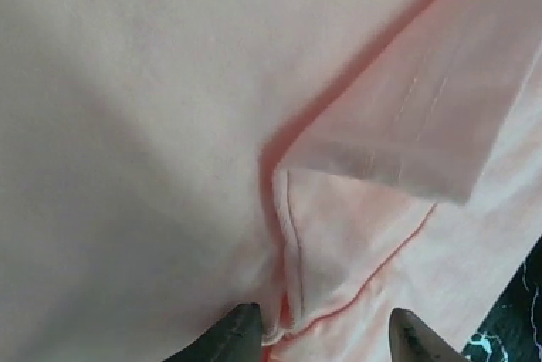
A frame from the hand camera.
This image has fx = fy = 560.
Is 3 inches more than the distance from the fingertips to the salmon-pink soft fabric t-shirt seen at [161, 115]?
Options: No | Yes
Yes
